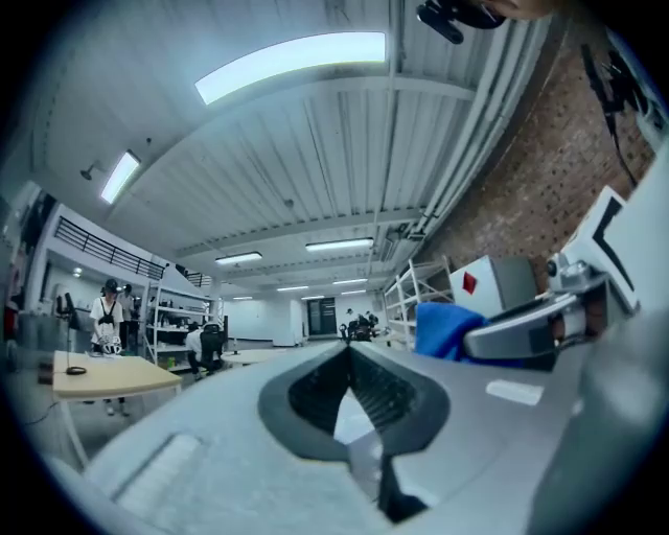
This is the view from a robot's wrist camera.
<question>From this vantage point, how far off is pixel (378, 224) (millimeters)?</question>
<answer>Depth: 2449 mm.</answer>
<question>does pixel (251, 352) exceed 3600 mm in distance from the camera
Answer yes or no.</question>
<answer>no</answer>
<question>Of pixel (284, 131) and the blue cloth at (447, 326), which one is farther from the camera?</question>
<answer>Pixel (284, 131), it's more distant.</answer>
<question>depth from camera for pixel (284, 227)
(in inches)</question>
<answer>Roughly 101.5 in.</answer>
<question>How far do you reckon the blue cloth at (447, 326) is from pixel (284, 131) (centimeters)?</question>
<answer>The distance is about 175.9 cm.</answer>
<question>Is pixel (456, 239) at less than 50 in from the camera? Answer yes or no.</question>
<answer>no</answer>
